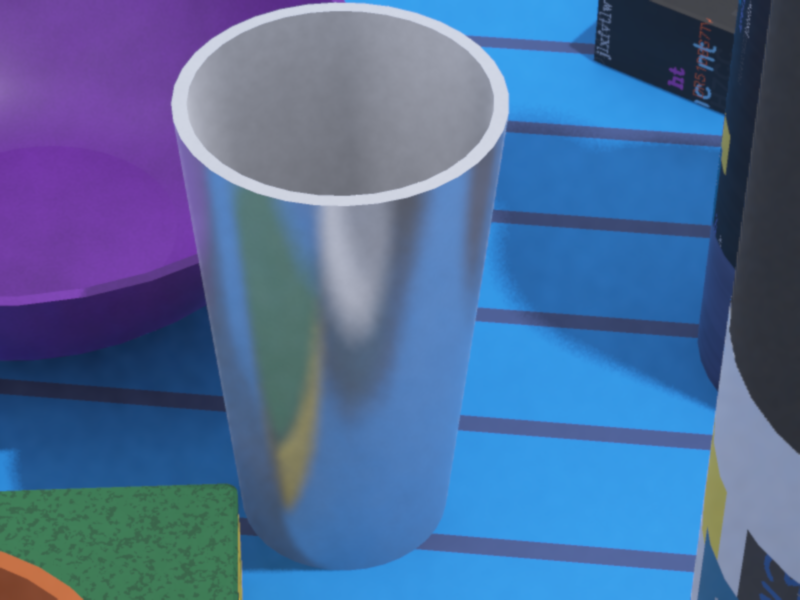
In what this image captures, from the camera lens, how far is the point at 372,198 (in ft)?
1.500

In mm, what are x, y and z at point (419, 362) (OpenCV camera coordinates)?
(4, 13, 495)

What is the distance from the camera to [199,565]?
499mm

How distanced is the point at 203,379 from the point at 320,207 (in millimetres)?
139

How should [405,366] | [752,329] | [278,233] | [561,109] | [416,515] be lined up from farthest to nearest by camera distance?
[561,109] > [416,515] > [405,366] > [278,233] > [752,329]

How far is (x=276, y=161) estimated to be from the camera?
20.52 inches

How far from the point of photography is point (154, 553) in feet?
1.645

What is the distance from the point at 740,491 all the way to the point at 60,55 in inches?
13.23

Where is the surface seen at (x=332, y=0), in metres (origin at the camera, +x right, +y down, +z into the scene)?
(-0.017, -0.077, 0.612)

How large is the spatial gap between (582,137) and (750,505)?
30.1 cm

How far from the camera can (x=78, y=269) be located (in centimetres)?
61.0

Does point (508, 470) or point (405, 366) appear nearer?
point (405, 366)

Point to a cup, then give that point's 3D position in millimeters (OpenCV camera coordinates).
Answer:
(342, 275), at (-11, -5, 469)

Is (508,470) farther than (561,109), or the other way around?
(561,109)

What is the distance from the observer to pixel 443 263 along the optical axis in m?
0.478

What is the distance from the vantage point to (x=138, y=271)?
0.610 metres

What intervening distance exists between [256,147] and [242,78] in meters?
0.019

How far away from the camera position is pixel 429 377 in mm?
502
